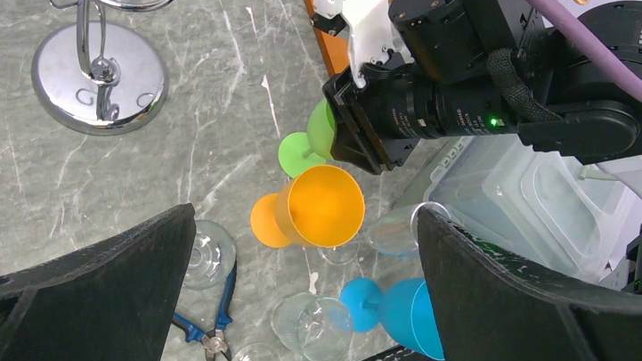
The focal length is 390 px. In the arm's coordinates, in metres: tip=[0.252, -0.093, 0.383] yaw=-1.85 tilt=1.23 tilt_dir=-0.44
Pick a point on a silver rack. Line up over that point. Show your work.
Silver rack: at (102, 86)
Spot straight below the gripper: (191, 266)
Error right in the picture ≈ -0.129 m
Error up in the picture ≈ 0.203 m
Picture right, in the arm's axes = (cos(yaw), sin(yaw)) = (cos(-1.85), sin(-1.85)) = (-0.276, -0.961)
Picture up, in the arm's axes = (-sin(yaw), cos(yaw)) = (0.961, -0.276)
Move = error right × picture right + error up × picture up = -0.129 × (-0.276, -0.961) + 0.203 × (0.961, -0.276) = (0.231, 0.068) m
New position = tip + move = (0.252, -0.093) + (0.231, 0.068) = (0.483, -0.025) m
Distance to move = √(0.231² + 0.068²) = 0.241 m
Lined up before the move (within 0.02 m)? 0.241 ≥ 0.02, so no
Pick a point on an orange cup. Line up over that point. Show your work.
Orange cup: at (309, 215)
Spot straight below the gripper: (191, 266)
Error right in the picture ≈ 0.120 m
Error up in the picture ≈ 0.060 m
Picture right, in the arm's axes = (cos(yaw), sin(yaw)) = (cos(-1.85), sin(-1.85)) = (-0.276, -0.961)
Picture up, in the arm's axes = (-sin(yaw), cos(yaw)) = (0.961, -0.276)
Move = error right × picture right + error up × picture up = 0.120 × (-0.276, -0.961) + 0.060 × (0.961, -0.276) = (0.025, -0.132) m
New position = tip + move = (0.252, -0.093) + (0.025, -0.132) = (0.277, -0.225) m
Distance to move = √(0.025² + (-0.132)²) = 0.134 m
Lined up before the move (within 0.02 m)? 0.134 ≥ 0.02, so no
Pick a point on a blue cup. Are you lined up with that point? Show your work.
Blue cup: at (398, 308)
Spot straight below the gripper: (191, 266)
Error right in the picture ≈ 0.205 m
Error up in the picture ≈ -0.044 m
Picture right, in the arm's axes = (cos(yaw), sin(yaw)) = (cos(-1.85), sin(-1.85)) = (-0.276, -0.961)
Picture up, in the arm's axes = (-sin(yaw), cos(yaw)) = (0.961, -0.276)
Move = error right × picture right + error up × picture up = 0.205 × (-0.276, -0.961) + (-0.044) × (0.961, -0.276) = (-0.099, -0.185) m
New position = tip + move = (0.252, -0.093) + (-0.099, -0.185) = (0.153, -0.278) m
Distance to move = √((-0.099)² + (-0.185)²) = 0.210 m
Lined up (within 0.02 m)? 0.210 ≥ 0.02, so no
